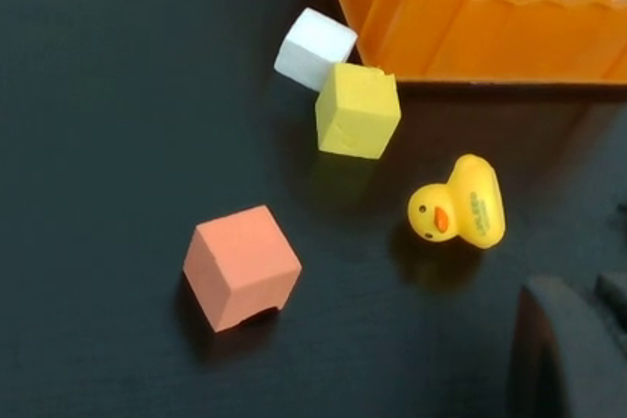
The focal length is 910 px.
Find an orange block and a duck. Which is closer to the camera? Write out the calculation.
Orange block: pixel (241, 266), depth ≈ 41.3 cm
Duck: pixel (463, 205), depth ≈ 48.2 cm
Comparison: 41.3 < 48.2
Closer to the camera: orange block
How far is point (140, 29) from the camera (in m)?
0.570
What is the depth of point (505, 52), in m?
0.583
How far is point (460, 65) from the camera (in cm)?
58.5
